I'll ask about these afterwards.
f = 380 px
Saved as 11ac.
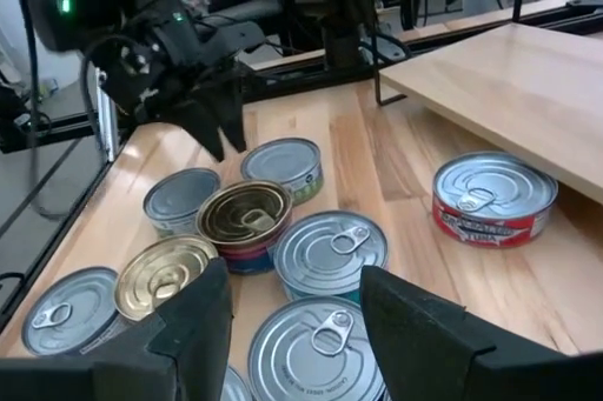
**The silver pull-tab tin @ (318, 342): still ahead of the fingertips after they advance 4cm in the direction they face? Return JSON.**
{"result": true}

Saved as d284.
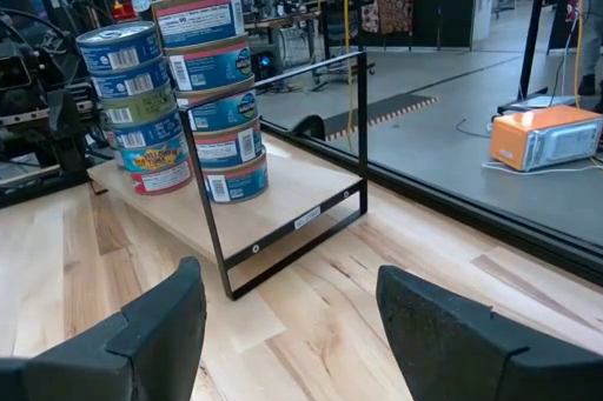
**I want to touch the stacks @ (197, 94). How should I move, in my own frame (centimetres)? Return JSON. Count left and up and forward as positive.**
{"left_cm": 7.4, "up_cm": 3.6, "forward_cm": 29.1}

